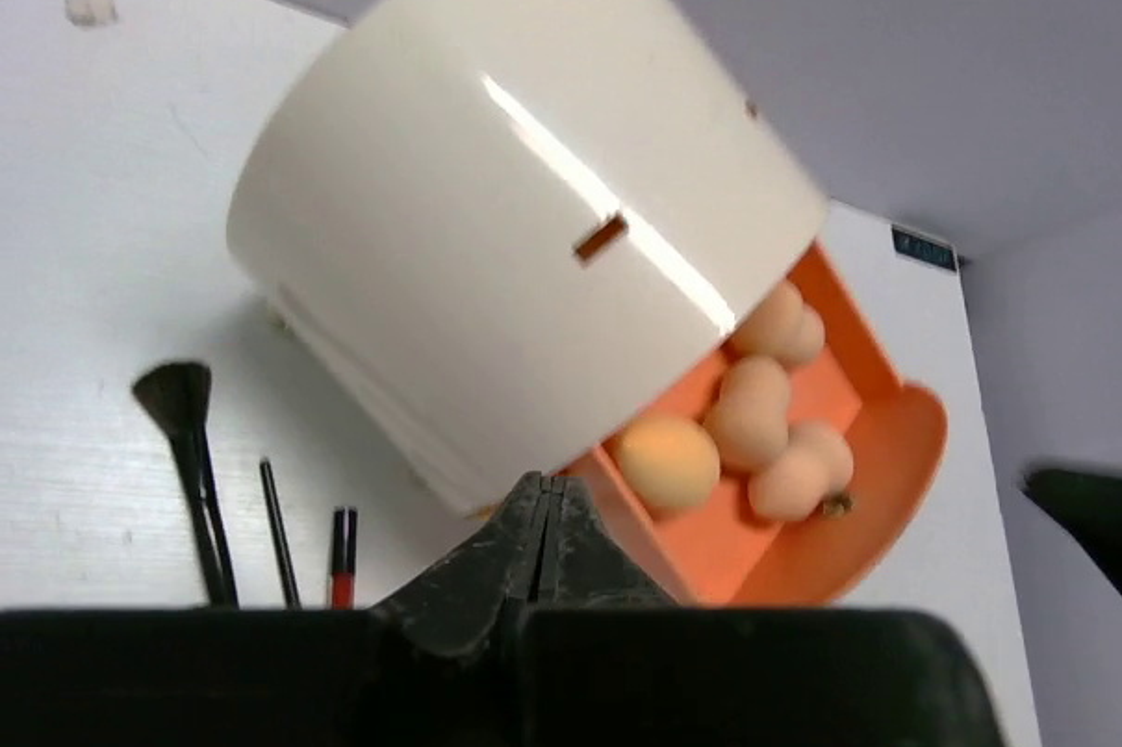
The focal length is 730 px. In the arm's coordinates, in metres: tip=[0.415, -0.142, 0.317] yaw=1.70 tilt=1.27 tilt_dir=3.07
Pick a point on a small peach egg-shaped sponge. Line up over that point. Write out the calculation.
Small peach egg-shaped sponge: pixel (789, 490)
Going straight down, the gripper lands at: (274, 589)
Gap right in the picture ≈ 0.183 m
Gap up in the picture ≈ 0.040 m
Picture right, in the arm's axes = (cos(yaw), sin(yaw)) = (cos(1.70), sin(1.70)) = (-0.129, 0.992)
Picture up, in the arm's axes = (-sin(yaw), cos(yaw)) = (-0.992, -0.129)
Move = gap right × picture right + gap up × picture up = 0.183 × (-0.129, 0.992) + 0.040 × (-0.992, -0.129) = (-0.063, 0.176) m
New position = tip + move = (0.415, -0.142) + (-0.063, 0.176) = (0.352, 0.034) m
Distance to move = √((-0.063)² + 0.176²) = 0.187 m
Lined up already (within 0.02 m)? 0.187 ≥ 0.02, so no
